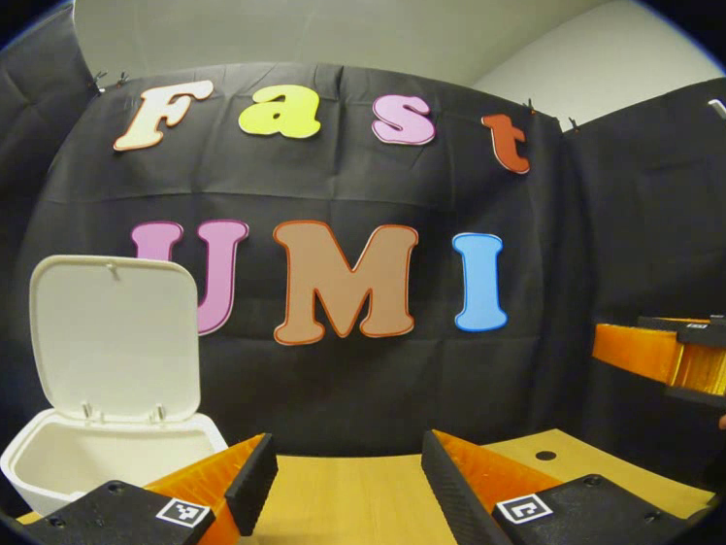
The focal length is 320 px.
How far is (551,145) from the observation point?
2.346 feet

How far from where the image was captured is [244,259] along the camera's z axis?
639 mm

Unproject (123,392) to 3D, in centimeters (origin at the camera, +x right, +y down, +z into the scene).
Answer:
(-25.1, 14.0, 22.5)

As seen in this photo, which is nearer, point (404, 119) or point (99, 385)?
point (99, 385)

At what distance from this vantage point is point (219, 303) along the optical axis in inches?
24.60

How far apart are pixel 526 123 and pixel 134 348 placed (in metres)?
1.095

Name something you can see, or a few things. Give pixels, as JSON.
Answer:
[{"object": "small square black-and-white marker", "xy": [184, 512]}, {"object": "black speckled plate", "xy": [113, 535]}]

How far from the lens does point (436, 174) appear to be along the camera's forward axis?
72.9cm

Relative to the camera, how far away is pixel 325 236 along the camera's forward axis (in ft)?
2.174

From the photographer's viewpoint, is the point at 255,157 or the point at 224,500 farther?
the point at 255,157

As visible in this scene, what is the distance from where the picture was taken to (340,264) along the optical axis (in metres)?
0.666

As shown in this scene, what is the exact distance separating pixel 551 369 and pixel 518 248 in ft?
1.208

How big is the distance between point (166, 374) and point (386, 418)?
566 millimetres

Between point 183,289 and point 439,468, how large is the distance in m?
0.289

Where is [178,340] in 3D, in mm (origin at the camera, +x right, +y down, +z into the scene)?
(-192, 78, 270)

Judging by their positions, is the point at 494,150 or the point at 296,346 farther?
the point at 494,150

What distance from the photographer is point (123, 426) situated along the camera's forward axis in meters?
0.208

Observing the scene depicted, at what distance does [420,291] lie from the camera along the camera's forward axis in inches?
27.51
